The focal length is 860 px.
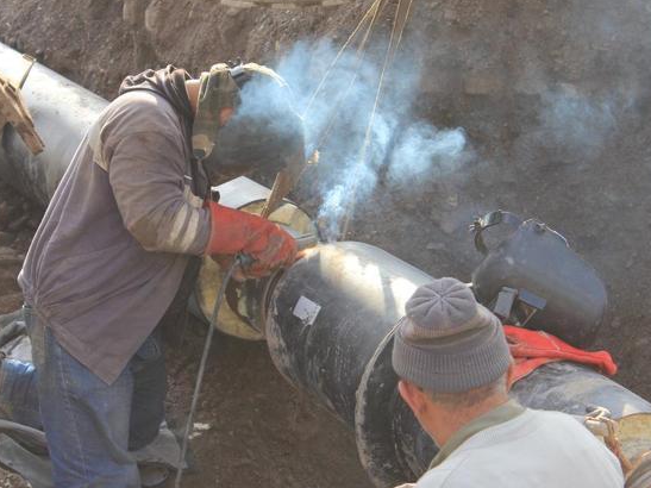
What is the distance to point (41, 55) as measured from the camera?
22.5 ft

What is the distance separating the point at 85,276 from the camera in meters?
3.18

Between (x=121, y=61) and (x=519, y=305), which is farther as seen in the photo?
(x=121, y=61)

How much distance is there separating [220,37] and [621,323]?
10.4 ft

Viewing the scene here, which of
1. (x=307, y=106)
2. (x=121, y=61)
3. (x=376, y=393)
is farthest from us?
(x=121, y=61)

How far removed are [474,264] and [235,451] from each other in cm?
159

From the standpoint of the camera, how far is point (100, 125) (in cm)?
308

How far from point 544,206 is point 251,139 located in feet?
6.38

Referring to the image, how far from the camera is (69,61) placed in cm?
672

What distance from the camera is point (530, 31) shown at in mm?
4663

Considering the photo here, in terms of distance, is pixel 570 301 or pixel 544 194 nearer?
pixel 570 301

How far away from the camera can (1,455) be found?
402 cm

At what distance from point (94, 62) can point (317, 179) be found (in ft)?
8.16

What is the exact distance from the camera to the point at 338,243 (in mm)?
3763

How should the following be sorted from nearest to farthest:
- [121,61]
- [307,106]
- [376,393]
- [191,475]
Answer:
[376,393] < [191,475] < [307,106] < [121,61]

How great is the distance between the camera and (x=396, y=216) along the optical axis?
478cm

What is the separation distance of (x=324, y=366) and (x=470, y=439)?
1685mm

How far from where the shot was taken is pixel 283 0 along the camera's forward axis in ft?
14.9

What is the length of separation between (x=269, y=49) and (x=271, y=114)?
2330 mm

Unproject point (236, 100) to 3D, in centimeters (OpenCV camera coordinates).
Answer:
(-32, -52, 313)

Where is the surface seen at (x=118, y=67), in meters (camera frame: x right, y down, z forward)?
(-1.53, -1.31, 6.39)

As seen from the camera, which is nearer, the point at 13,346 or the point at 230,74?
the point at 230,74

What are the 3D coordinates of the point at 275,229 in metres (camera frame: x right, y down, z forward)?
(-0.20, -0.06, 3.40)
